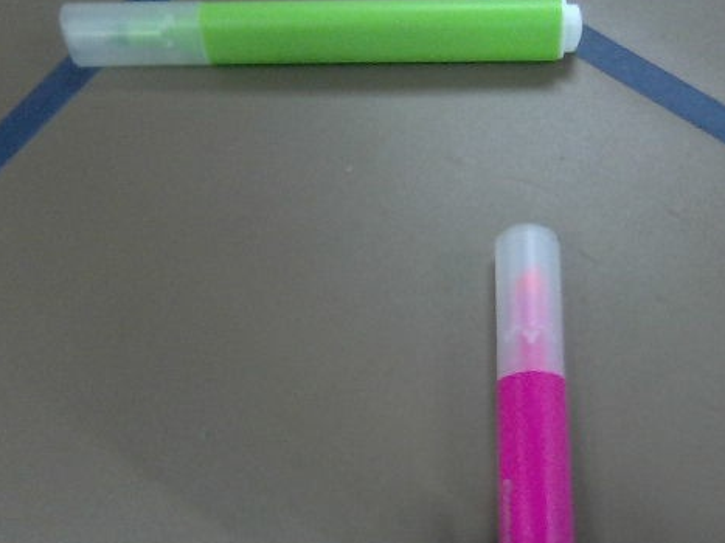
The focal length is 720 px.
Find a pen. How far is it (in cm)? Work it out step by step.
Location: (536, 494)
Edges: (500, 477), (568, 475)
Span in pixels = √((568 - 500)² + (477 - 475)²) = 68 px
True span ≈ 1.5 cm
Depth = focal length · true span / span in pixels = 720 · 1.5 / 68 = 15.9 cm
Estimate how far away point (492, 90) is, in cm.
19.5
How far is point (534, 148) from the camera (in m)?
0.190
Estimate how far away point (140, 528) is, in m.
0.162
